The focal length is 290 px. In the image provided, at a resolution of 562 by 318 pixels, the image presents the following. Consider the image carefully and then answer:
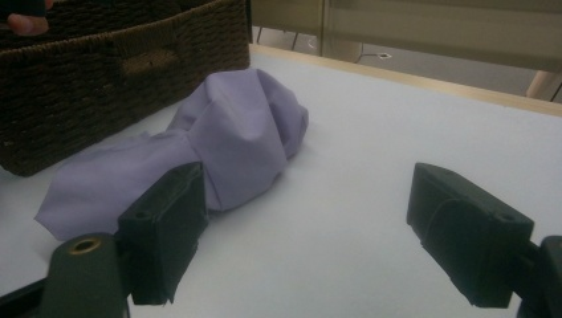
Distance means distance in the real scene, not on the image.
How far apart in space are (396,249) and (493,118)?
0.871 ft

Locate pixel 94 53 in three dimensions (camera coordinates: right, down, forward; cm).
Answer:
(-20.6, -11.6, 31.7)

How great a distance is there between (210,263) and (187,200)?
0.511ft

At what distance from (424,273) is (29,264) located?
298 mm

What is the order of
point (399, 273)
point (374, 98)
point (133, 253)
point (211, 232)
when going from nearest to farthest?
1. point (133, 253)
2. point (399, 273)
3. point (211, 232)
4. point (374, 98)

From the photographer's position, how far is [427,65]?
7.543ft

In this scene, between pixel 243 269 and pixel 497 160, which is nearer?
pixel 243 269

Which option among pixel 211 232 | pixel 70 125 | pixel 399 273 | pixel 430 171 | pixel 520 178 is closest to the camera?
pixel 430 171

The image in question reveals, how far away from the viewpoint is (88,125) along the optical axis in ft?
1.103

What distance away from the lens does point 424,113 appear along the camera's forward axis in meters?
0.384

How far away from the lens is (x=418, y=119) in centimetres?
37.1

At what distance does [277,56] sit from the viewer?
58.3 centimetres

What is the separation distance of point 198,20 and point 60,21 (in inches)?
9.82

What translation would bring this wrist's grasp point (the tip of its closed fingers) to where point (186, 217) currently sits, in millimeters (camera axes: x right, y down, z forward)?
(-35, 10, -33)

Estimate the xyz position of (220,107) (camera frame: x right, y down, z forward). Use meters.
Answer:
(-0.047, -0.040, 0.226)

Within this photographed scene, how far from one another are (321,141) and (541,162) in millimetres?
227

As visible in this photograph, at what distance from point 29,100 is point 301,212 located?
292 millimetres

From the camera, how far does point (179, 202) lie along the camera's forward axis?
7.6 cm

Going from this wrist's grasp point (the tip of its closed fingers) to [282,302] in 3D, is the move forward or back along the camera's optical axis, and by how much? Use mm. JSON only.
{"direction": "forward", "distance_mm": 79}

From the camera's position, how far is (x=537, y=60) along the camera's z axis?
127.9 centimetres

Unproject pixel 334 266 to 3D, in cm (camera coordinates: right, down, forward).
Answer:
(4.0, 8.0, 21.1)

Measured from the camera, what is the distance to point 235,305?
0.628 ft

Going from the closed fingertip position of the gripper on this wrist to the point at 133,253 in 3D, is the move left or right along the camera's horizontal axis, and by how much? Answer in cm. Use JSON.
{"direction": "left", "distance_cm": 4.3}

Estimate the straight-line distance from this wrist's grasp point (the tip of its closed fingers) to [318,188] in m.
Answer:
0.169

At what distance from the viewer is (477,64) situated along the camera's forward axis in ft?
7.512

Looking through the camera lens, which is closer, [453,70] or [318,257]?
[318,257]

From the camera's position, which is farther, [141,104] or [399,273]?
[141,104]
